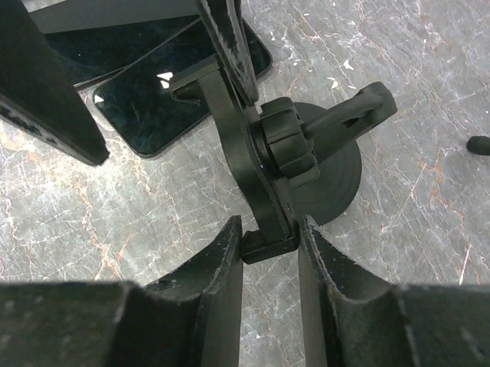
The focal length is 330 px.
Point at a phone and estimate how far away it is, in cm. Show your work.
Position in the image: (151, 118)
Endpoints: (144, 57), (192, 128)
Size in the image = √((192 - 144)² + (128 - 57)²) = 86 px
True size ≈ 7.2 cm
Distance = focal length · true size / size in the image = 330 · 7.2 / 86 = 27.6 cm
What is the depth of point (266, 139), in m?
0.12
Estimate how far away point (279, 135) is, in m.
0.12
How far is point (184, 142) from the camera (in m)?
0.28
